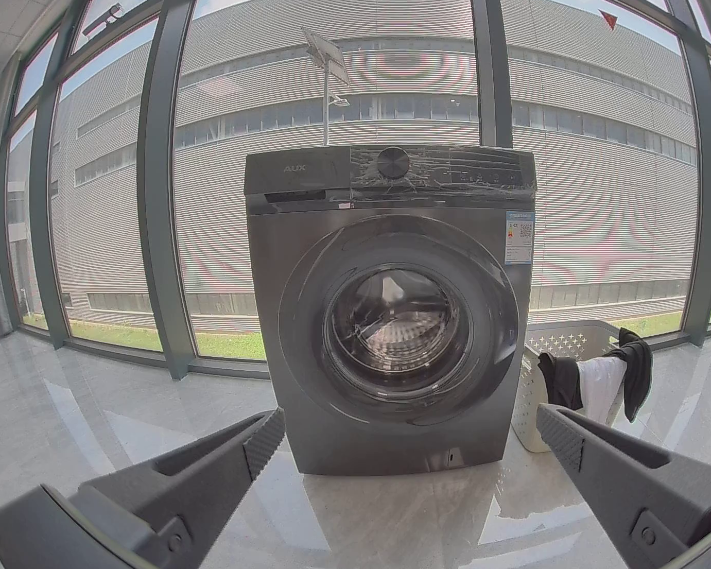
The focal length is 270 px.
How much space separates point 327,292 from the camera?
0.564 m

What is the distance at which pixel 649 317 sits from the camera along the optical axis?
0.961 meters

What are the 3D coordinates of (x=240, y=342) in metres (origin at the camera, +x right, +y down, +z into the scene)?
(-0.595, 0.296, 1.345)

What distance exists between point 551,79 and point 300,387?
150.9cm

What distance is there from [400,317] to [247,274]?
89.8cm

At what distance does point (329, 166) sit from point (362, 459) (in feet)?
2.380

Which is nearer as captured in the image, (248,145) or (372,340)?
(372,340)

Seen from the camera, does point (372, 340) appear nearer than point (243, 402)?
Yes

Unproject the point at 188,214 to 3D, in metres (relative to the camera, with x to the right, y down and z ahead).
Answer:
(-0.838, -0.334, 1.231)

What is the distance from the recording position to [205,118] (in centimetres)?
110.6

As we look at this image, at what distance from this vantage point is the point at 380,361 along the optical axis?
0.622m

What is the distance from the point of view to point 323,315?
0.577 metres

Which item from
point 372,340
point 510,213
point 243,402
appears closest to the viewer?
point 510,213

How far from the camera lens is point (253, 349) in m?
1.339

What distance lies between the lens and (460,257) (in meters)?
0.477

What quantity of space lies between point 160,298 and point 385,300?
1.180m

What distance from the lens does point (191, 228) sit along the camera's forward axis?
1246 millimetres

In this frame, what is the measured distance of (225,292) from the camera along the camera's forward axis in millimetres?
1292

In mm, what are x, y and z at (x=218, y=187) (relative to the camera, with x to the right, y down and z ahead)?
(-656, -441, 1176)

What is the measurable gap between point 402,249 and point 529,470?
0.755 metres

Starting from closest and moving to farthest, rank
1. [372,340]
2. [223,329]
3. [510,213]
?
[510,213] < [372,340] < [223,329]

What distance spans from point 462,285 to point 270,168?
44.5 cm
